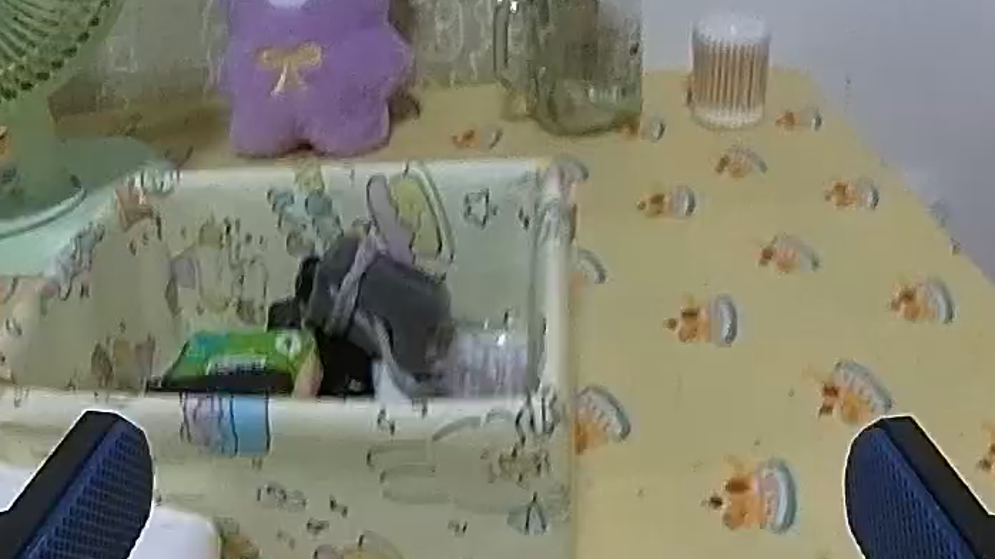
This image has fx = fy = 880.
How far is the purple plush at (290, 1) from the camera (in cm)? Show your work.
True size ≈ 12.6 cm
Opposite edges: (221, 1), (394, 1)
Size in pixels = 394 − 221 = 173 px
Depth = focal length × true size / size in pixels = 880 × 12.6 / 173 = 64.1 cm
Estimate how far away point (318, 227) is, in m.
0.378
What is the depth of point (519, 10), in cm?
60.7
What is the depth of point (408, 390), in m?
0.328
